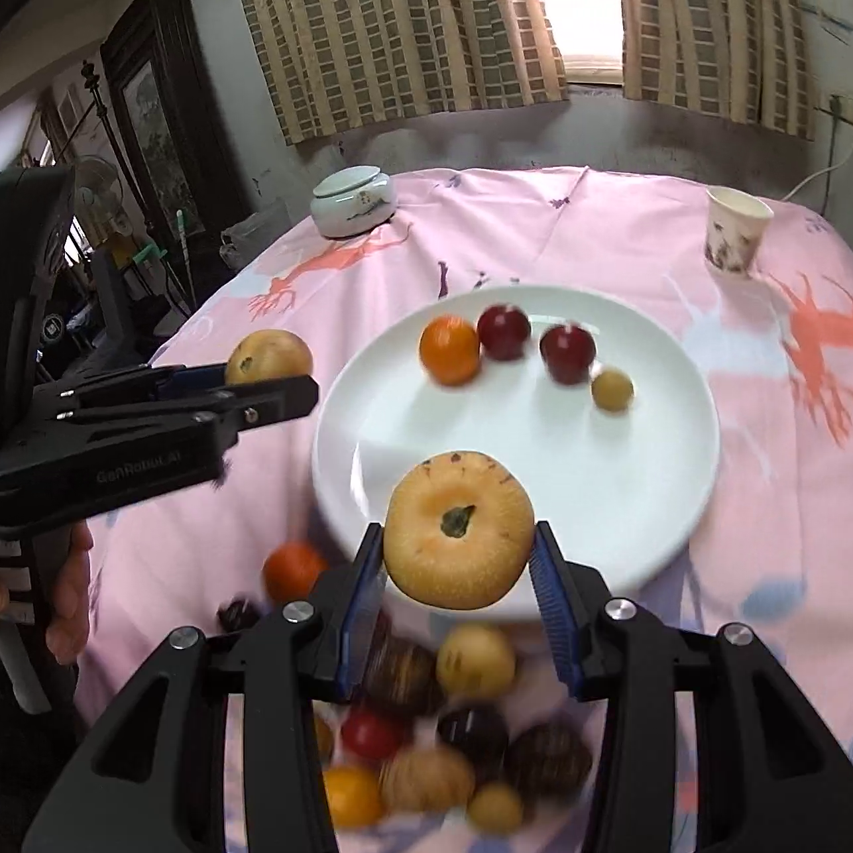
Could you tell me the width of the round yellow fruit at pixel (460, 561)? (in m) Answer in JSON. -> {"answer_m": 0.042}
Depth to the round yellow fruit at pixel (460, 561), please. (in m) Answer in JSON. -> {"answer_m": 0.103}
